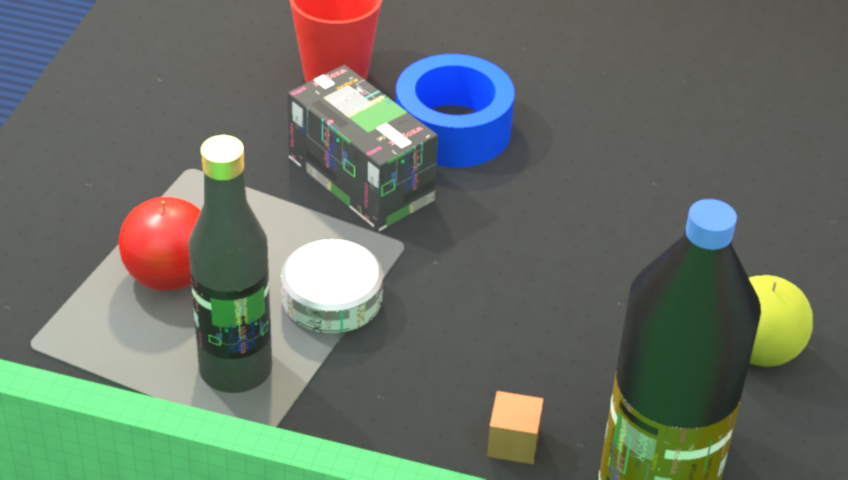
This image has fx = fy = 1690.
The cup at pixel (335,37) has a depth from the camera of 1.59 metres.
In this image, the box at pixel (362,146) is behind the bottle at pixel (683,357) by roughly 0.37 metres.
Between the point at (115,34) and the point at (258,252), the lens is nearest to the point at (258,252).
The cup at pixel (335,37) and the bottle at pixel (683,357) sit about 0.61 metres from each other.
